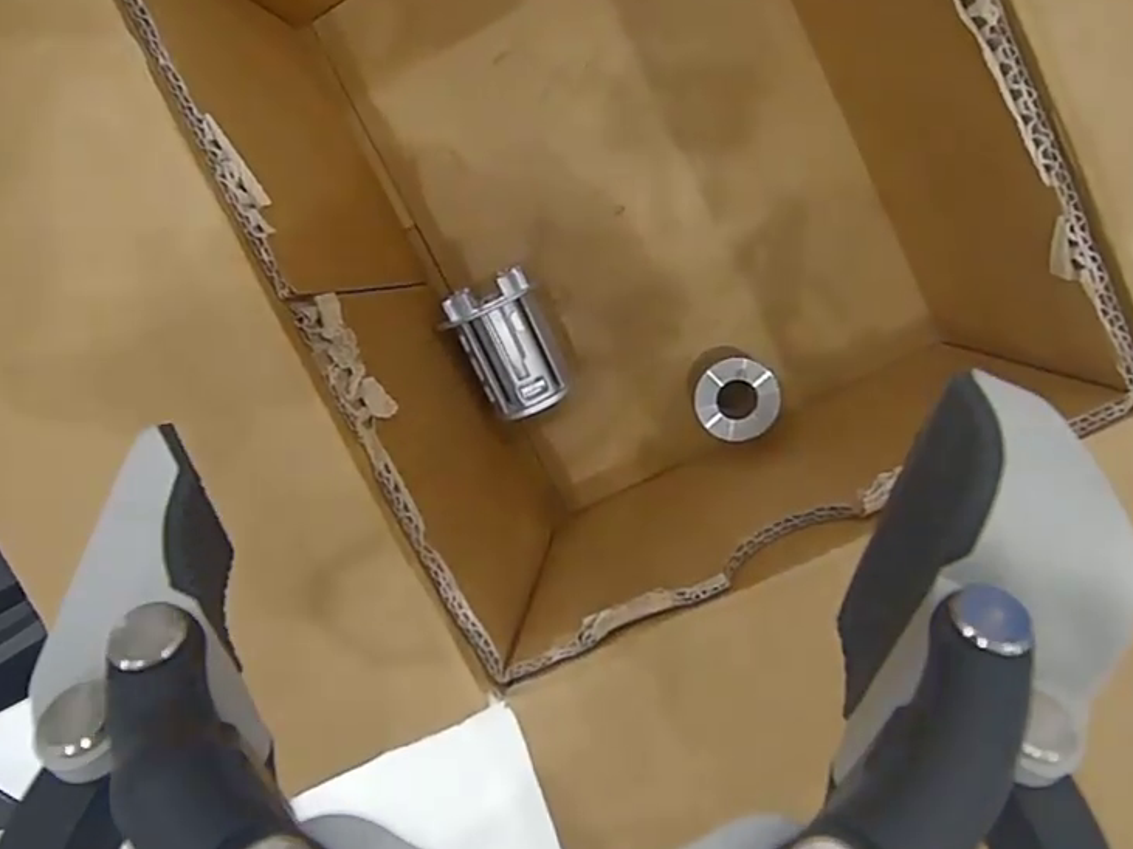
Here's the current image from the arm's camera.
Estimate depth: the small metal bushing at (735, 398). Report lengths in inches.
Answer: roughly 13.5 inches
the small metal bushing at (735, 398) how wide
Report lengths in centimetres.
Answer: roughly 3.9 centimetres
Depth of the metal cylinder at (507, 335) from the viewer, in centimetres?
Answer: roughly 34.7 centimetres
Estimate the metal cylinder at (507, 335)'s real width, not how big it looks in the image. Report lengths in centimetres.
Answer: roughly 4.0 centimetres
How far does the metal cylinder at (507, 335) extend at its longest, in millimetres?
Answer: roughly 59 millimetres
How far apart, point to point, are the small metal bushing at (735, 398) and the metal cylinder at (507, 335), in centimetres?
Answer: roughly 10.8 centimetres
